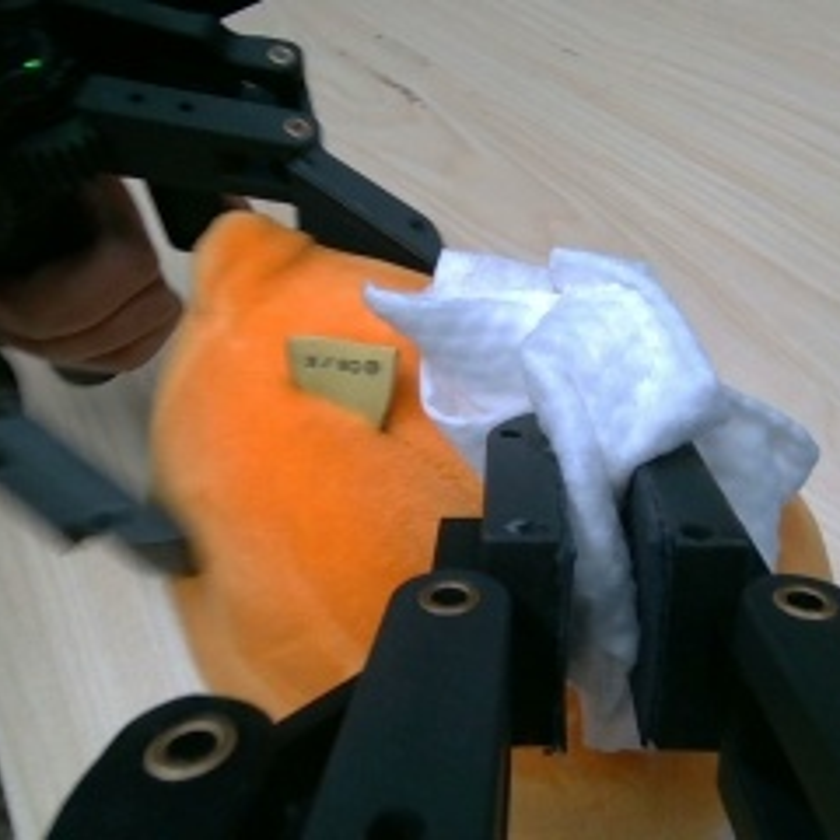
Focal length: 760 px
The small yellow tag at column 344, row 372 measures 0.4 inches across.
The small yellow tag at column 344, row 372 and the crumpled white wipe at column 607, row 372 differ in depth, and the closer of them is the crumpled white wipe.
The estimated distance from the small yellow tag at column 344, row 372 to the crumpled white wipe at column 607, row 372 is 1.7 inches.
